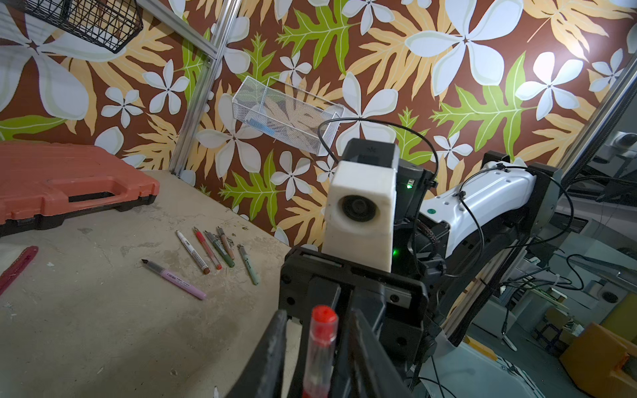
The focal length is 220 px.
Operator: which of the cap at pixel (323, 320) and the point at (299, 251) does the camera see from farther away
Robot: The point at (299, 251), it's more distant.
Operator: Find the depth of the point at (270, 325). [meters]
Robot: 0.083 meters or so.
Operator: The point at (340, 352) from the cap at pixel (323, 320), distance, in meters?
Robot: Somewhere around 0.046 meters.
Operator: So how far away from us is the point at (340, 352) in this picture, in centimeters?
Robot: 11.2 centimeters.
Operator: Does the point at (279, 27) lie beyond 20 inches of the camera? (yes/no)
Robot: Yes
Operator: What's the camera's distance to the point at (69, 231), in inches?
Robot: 14.1 inches or so.
